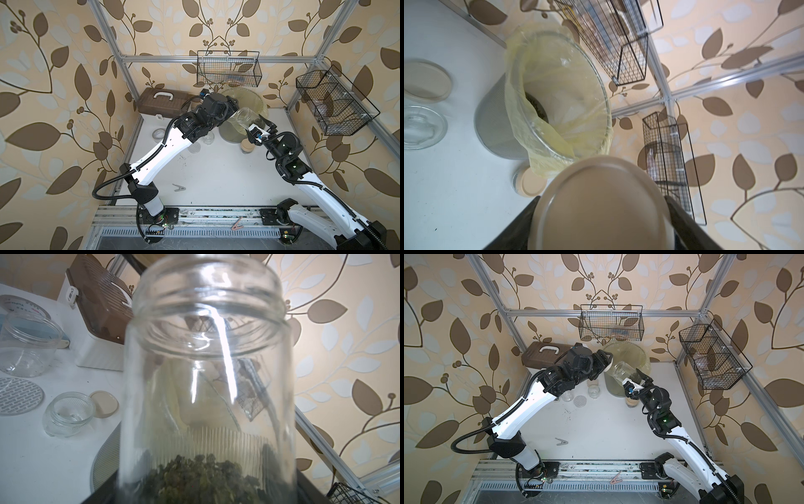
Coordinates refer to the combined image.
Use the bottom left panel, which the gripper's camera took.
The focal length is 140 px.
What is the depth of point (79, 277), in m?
0.477
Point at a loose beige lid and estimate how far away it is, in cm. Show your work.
Pixel: (104, 404)
Opposite edges: (102, 390), (108, 417)
Span in pixels = sqrt((108 - 102)**2 + (417 - 390)**2) = 28 px
True span ~ 8.6 cm
Depth = focal length * true span / span in pixels = 140 * 8.6 / 28 = 43.0 cm
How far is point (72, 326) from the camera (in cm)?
46.2
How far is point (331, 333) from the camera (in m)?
0.435
